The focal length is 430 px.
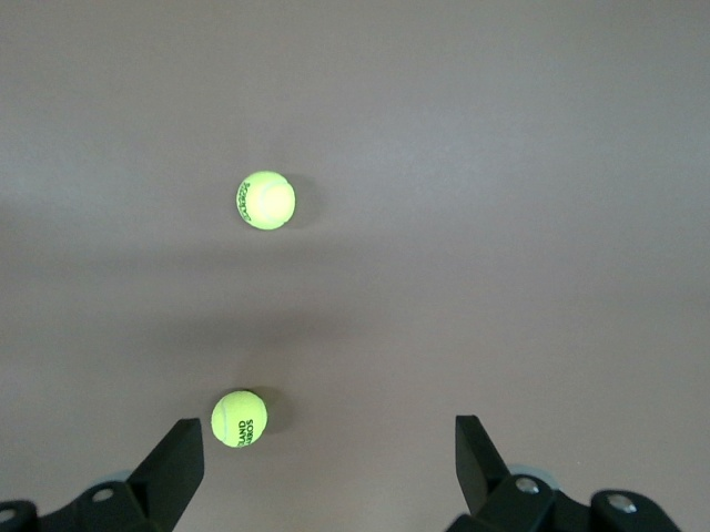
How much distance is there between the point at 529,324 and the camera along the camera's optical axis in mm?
558

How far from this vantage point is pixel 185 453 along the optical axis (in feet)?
0.44

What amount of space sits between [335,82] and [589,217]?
35.7 cm

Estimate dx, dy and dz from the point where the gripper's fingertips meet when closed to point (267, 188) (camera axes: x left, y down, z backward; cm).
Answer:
(8.7, -14.6, -30.7)

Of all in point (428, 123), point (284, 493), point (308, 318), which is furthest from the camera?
point (284, 493)

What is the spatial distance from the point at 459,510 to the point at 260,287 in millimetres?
418

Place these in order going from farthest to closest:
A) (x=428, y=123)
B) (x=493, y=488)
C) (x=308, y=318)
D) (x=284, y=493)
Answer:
(x=284, y=493) > (x=308, y=318) > (x=428, y=123) > (x=493, y=488)

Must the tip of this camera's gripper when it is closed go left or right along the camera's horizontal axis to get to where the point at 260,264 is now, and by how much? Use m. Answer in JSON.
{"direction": "left", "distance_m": 0.112}

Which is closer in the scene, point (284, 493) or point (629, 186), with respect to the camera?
point (629, 186)

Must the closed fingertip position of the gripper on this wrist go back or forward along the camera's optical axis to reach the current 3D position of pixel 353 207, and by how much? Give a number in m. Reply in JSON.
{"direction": "forward", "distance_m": 0.369}

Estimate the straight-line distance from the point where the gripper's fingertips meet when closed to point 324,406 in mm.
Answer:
430

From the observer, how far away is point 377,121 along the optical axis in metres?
0.52

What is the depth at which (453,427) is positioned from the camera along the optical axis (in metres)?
0.58

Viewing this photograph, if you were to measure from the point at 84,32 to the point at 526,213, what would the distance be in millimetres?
572

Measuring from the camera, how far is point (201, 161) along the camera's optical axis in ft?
1.71

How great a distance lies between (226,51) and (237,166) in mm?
134

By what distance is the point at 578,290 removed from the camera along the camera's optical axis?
55.2cm

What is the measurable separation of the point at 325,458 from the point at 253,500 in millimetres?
120

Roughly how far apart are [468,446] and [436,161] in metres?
0.44

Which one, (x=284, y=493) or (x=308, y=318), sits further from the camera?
(x=284, y=493)

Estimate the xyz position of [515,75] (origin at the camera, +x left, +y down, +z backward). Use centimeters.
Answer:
(-18.9, -23.0, -51.0)

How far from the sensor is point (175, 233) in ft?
1.76

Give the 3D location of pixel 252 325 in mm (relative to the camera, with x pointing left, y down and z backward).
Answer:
(136, 74, -555)

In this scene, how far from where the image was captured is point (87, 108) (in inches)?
20.15

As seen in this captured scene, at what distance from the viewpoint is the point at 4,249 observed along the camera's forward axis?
535mm

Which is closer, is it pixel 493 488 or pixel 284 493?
pixel 493 488

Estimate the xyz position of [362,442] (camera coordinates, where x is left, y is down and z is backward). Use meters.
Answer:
(-0.006, 0.238, -0.582)
